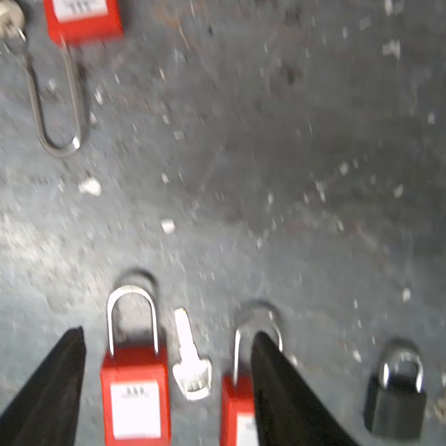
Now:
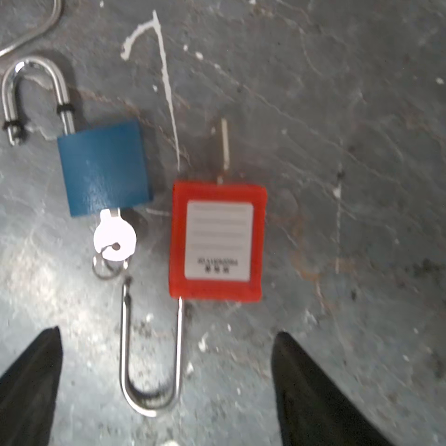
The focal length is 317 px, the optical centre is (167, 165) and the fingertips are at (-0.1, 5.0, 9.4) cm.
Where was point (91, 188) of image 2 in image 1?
out of view
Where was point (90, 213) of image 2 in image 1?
out of view
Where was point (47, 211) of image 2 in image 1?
out of view
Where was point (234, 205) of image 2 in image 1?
out of view
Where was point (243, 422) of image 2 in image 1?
[143, 152]
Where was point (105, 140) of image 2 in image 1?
out of view
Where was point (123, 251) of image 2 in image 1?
[16, 25]
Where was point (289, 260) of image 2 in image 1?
[153, 13]
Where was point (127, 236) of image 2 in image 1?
[16, 12]
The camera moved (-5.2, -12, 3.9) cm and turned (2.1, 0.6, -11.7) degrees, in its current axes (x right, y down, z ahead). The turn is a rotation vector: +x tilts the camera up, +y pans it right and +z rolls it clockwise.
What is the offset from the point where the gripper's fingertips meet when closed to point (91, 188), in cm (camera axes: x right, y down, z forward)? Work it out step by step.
In image 1: out of view, so can't triangulate
Estimated depth ≈ 13.7 cm
Right of the camera = (x - centre x) * depth / focal length = (91 - 167) * 13.7 / 317 = -3.3 cm
Down from the camera = (y - centre y) * depth / focal length = (188 - 165) * 13.7 / 317 = 1.0 cm
Offset = (right, down, depth) - fingertips = (-3.3, 1.0, 13.7) - (-0.1, 5.0, 9.4) = (-3.2, -4.0, 4.3) cm
Would closing now pinch that exact spot? no
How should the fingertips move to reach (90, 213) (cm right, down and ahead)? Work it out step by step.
In image 1: out of view, so can't triangulate
Estimated depth ≈ 13.8 cm
Right of the camera = (x - centre x) * depth / focal length = (90 - 167) * 13.8 / 317 = -3.4 cm
Down from the camera = (y - centre y) * depth / focal length = (213 - 165) * 13.8 / 317 = 2.1 cm
Offset = (right, down, depth) - fingertips = (-3.4, 2.1, 13.8) - (-0.1, 5.0, 9.4) = (-3.3, -2.9, 4.4) cm
Would closing now pinch that exact spot? no
